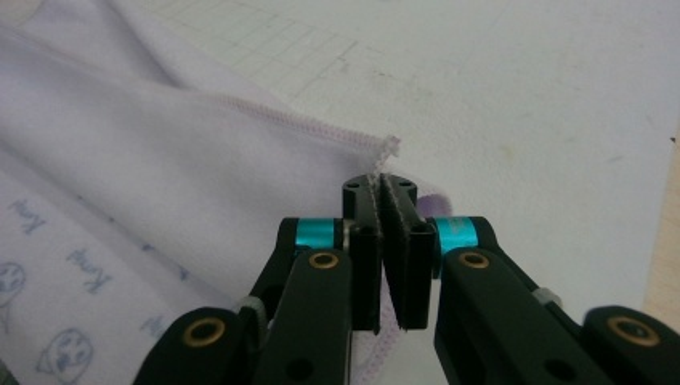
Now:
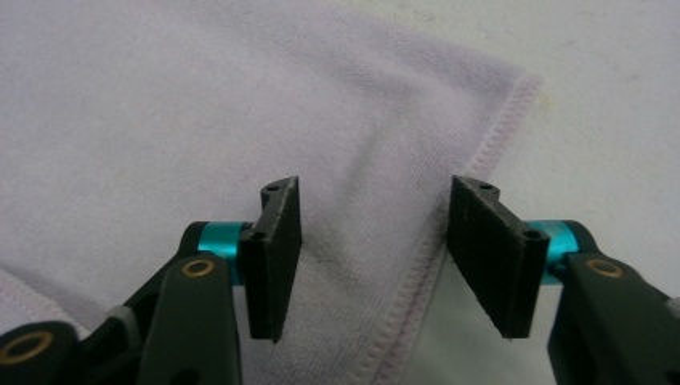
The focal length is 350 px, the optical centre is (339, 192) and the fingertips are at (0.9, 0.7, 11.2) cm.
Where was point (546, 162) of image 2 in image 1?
[508, 193]
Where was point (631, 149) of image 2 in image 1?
[567, 186]
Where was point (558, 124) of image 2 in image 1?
[518, 167]
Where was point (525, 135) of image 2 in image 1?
[494, 174]
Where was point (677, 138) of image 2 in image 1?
[599, 180]
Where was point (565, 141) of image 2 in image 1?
[522, 179]
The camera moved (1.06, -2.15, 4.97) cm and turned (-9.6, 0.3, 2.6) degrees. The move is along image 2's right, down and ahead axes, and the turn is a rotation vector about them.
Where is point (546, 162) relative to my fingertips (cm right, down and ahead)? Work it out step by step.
Same point in image 1: (508, 193)
Lens distortion: small
Corrected for the turn = (508, 193) rotated by (9.6, -0.3, -2.6) degrees = (507, 126)
Parallax in x = 507 − 546 = -39 px
Pixels from centre = 507 − 339 = 168 px
Depth = (focal length × move right − pixels from centre × move ahead) ÷ parallax = (350 × 1.06 − 168 × 4.97) ÷ (-39) = (371 − 834.96) ÷ (-39) = -463.96 ÷ (-39) = 11.9 cm
Right of the camera = (x − centre x) × depth ÷ focal length = (546 − 339) × 11.9 ÷ 350 = 7.0 cm
Down from the camera = (y − centre y) × depth ÷ focal length = (162 − 192) × 11.9 ÷ 350 = -1.0 cm
Offset = (right, down, depth) − fingertips = (7.0, -1.0, 11.9) − (0.9, 0.7, 11.2) = (6.1, -1.7, 0.7) cm
Between the fingers? no
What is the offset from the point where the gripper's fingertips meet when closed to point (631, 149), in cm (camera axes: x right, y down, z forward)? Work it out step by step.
Same point in image 1: (567, 186)
Lens distortion: small
Corrected for the turn = (567, 186) rotated by (9.6, -0.3, -2.6) degrees = (567, 116)
Parallax in x = 567 − 631 = -64 px
Pixels from centre = 567 − 339 = 228 px
Depth = (focal length × move right − pixels from centre × move ahead) ÷ parallax = (350 × 1.06 − 228 × 4.97) ÷ (-64) = (371 − 1133.16) ÷ (-64) = -762.16 ÷ (-64) = 11.9 cm
Right of the camera = (x − centre x) × depth ÷ focal length = (631 − 339) × 11.9 ÷ 350 = 9.9 cm
Down from the camera = (y − centre y) × depth ÷ focal length = (149 − 192) × 11.9 ÷ 350 = -1.5 cm
Offset = (right, down, depth) − fingertips = (9.9, -1.5, 11.9) − (0.9, 0.7, 11.2) = (9.0, -2.2, 0.7) cm
Between the fingers? no
